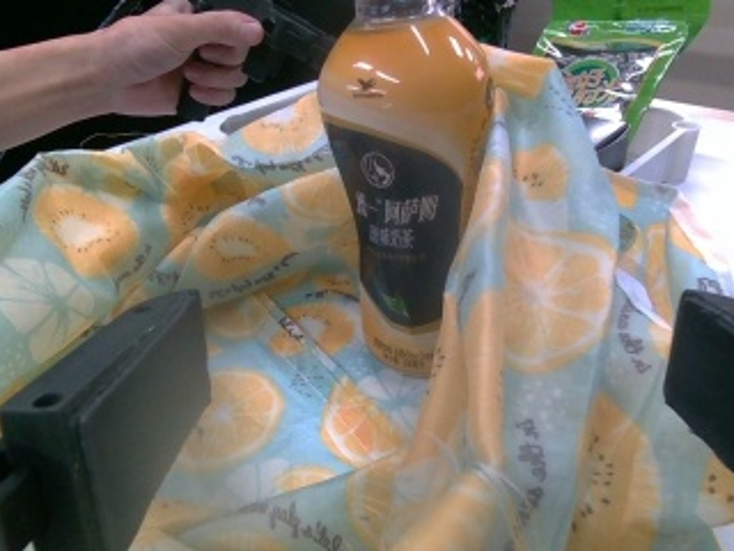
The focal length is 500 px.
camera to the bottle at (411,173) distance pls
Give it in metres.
0.163 metres
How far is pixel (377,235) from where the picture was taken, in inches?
7.3 inches
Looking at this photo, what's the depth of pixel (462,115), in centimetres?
15.6 centimetres
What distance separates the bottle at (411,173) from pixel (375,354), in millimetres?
97 millimetres
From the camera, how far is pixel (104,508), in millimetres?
63 millimetres
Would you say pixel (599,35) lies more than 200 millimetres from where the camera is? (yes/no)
yes
